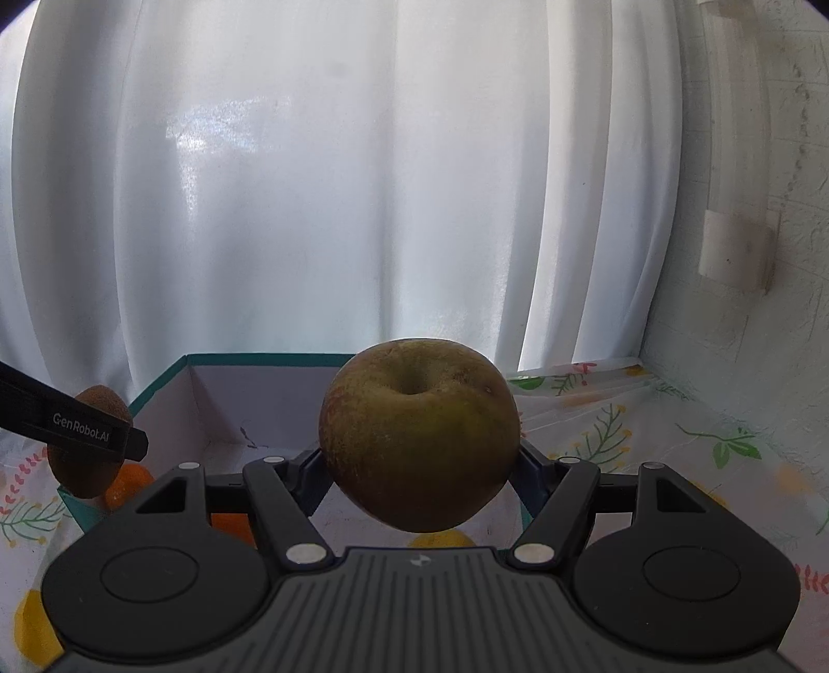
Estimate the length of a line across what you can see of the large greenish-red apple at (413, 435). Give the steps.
True size: about 5.7 cm
Endpoints: (351, 498), (488, 361)
Size in pixels = sqrt((488 - 351)^2 + (498 - 361)^2) = 194 px
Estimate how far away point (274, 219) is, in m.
0.358
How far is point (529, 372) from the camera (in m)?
0.512
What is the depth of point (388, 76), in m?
0.313
